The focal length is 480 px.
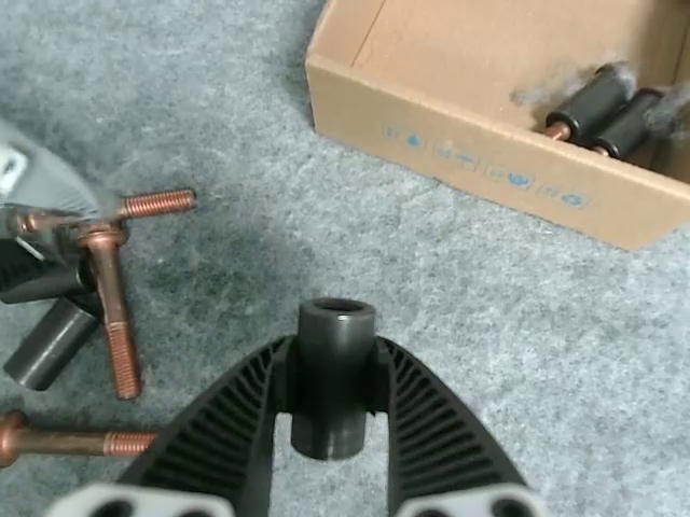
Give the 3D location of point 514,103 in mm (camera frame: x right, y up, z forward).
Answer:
(75, 74, 232)

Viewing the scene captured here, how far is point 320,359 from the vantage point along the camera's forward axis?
0.375 feet

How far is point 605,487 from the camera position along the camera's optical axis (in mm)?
182

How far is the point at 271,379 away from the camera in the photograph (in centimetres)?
10.6

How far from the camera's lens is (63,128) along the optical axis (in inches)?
8.83

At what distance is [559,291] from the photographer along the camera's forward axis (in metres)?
0.20

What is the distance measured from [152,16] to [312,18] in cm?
8.0

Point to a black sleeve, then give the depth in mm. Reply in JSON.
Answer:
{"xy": [335, 321], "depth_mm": 113}

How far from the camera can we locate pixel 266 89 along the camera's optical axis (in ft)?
0.77

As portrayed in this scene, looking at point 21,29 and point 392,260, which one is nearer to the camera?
point 392,260

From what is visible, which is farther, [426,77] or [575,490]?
[426,77]

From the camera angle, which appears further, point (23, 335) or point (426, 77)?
point (426, 77)

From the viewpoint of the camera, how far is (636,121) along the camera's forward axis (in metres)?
0.21

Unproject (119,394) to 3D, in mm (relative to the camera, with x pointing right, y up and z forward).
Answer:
(-90, -51, 184)

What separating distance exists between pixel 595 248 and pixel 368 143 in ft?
0.35

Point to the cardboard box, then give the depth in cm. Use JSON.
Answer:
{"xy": [464, 151], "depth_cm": 18.9}

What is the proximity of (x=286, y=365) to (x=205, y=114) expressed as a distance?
0.16m

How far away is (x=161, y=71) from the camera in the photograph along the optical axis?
0.771ft

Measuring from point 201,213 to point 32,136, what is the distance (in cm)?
8.9
